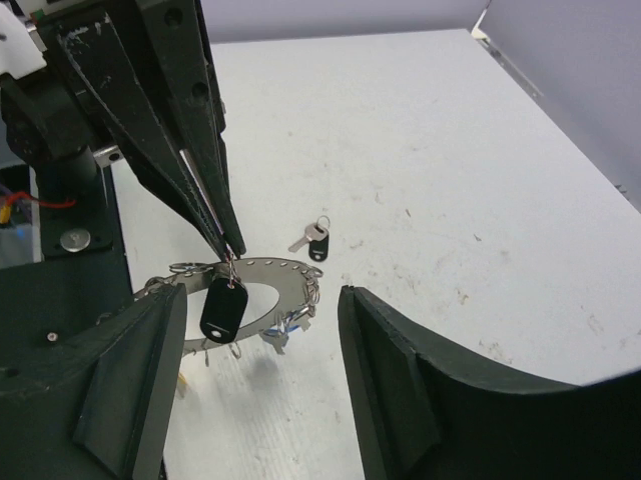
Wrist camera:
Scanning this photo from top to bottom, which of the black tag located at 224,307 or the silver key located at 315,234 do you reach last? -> the black tag
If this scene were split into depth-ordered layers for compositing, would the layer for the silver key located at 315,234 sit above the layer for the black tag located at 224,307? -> no
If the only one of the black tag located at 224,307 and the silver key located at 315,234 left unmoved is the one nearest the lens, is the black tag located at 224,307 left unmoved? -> yes
